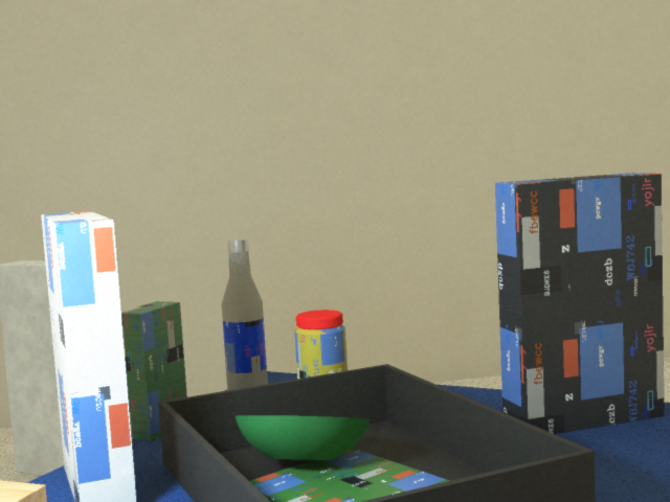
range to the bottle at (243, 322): 1314mm
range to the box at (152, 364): 1161mm
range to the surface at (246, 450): 1100mm
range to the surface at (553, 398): 1100mm
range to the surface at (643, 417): 1141mm
